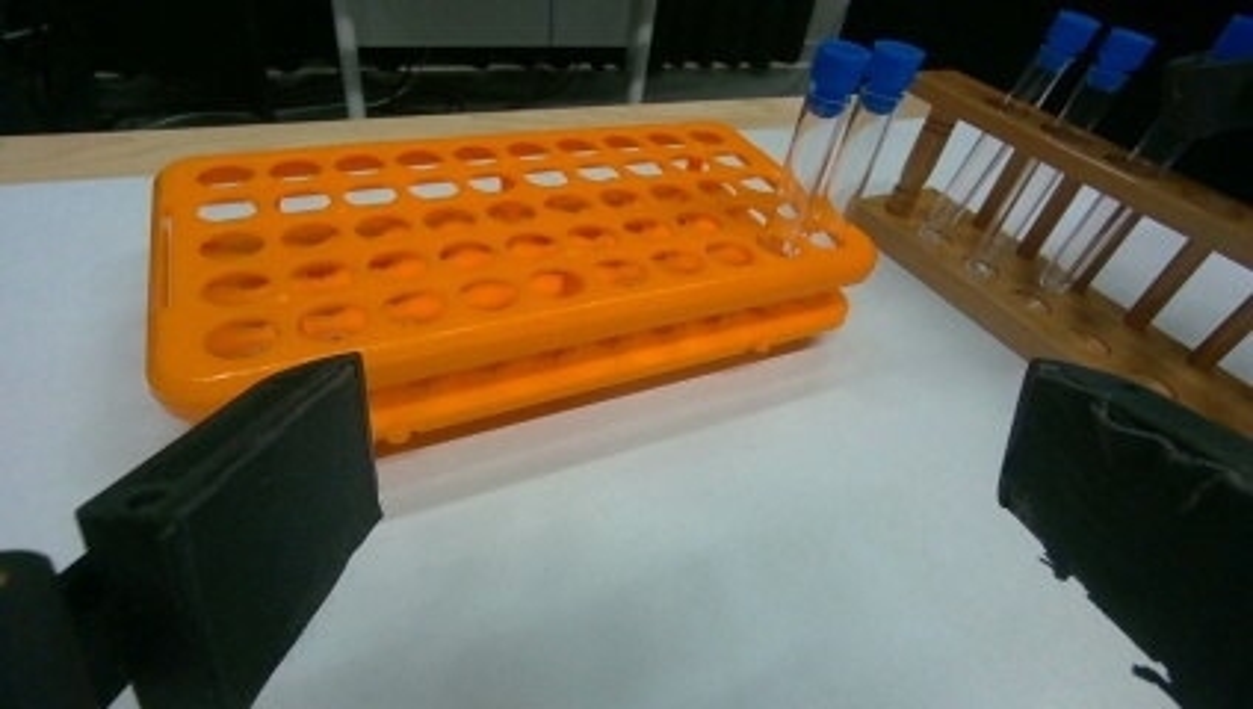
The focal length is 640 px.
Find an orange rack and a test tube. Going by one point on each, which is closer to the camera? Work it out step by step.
Orange rack: at (536, 267), depth ≈ 21.1 cm
Test tube: at (1071, 31), depth ≈ 26.0 cm
Comparison: 21.1 < 26.0
Answer: orange rack
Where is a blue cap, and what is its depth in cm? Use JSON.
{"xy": [899, 57], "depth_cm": 20.4}
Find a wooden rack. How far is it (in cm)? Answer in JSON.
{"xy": [1071, 326], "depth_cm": 29.2}
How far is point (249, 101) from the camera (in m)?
1.43
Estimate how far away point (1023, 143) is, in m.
0.27
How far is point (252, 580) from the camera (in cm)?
6.2
